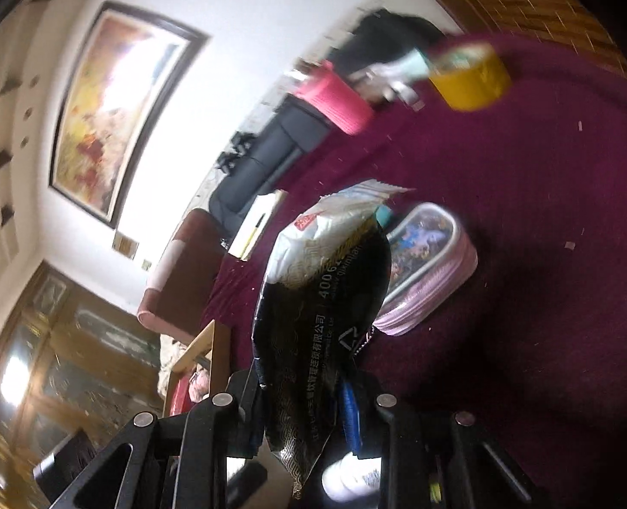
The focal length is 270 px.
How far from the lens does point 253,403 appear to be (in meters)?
0.08

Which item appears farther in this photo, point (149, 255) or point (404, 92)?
point (149, 255)

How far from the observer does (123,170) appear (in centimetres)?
169.0

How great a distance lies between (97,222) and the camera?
1.98 meters

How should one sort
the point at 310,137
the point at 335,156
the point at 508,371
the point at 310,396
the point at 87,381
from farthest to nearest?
the point at 87,381 > the point at 310,137 > the point at 335,156 > the point at 508,371 > the point at 310,396

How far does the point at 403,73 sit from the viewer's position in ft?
1.30

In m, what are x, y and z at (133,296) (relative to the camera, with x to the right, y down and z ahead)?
(-2.282, 0.483, 2.747)

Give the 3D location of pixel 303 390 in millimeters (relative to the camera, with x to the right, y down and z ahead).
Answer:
(-3, 47, 84)

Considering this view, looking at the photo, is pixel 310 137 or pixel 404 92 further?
pixel 310 137

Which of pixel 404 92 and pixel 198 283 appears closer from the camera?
pixel 404 92

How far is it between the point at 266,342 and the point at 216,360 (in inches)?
13.34

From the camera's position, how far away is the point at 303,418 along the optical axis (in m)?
0.09

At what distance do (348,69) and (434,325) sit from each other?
1.48 meters

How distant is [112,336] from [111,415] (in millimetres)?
1021

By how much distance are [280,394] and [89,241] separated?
125.46 inches

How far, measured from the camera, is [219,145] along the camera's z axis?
66.27 inches

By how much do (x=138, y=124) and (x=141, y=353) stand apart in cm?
268.5

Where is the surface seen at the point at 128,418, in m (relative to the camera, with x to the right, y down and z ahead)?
(-2.126, 1.841, 2.019)

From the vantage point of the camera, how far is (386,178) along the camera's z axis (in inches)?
13.50

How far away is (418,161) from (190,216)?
6.369 ft

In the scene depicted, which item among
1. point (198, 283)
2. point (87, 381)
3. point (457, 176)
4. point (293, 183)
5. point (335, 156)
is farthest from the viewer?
point (87, 381)

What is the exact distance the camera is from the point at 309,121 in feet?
4.42

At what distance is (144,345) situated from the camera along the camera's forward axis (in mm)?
2748
